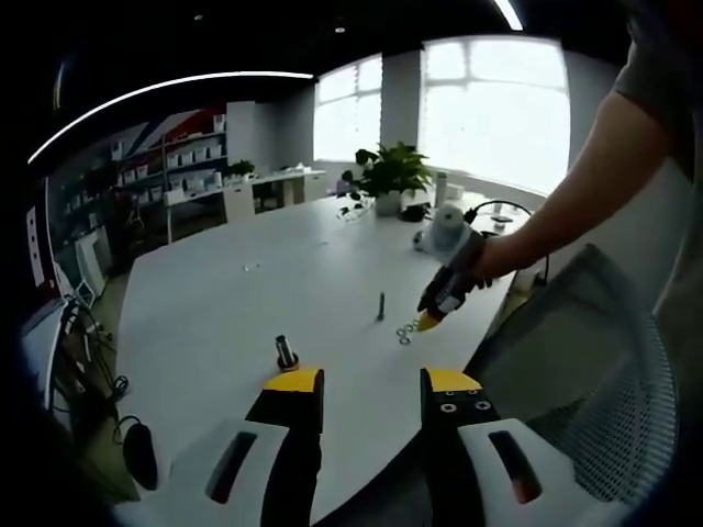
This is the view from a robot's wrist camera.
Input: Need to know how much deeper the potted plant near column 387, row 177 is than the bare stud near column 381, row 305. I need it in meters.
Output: 0.565
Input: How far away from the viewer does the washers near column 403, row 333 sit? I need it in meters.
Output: 0.413
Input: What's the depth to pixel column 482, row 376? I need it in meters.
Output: 0.327
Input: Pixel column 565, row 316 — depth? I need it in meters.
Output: 0.231
